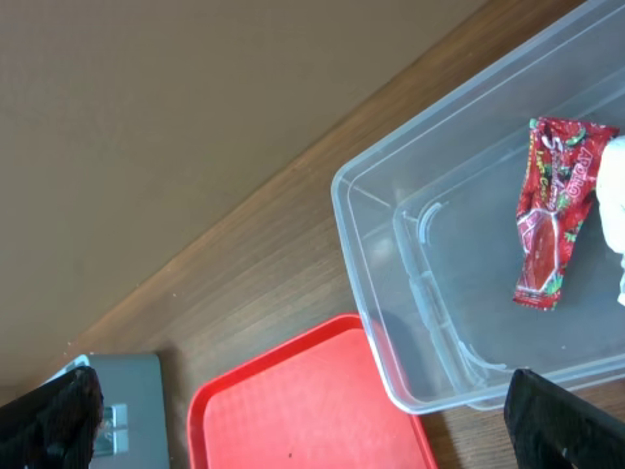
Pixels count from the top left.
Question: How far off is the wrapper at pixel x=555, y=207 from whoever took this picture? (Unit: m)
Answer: 0.301

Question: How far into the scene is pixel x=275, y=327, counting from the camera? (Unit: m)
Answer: 0.478

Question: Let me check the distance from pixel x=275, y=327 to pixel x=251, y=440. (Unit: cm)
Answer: 12.4

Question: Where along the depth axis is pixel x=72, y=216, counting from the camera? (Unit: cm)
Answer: 50.6

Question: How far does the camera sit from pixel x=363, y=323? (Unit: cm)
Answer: 28.2

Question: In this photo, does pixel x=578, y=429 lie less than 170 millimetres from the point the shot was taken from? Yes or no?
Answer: Yes.

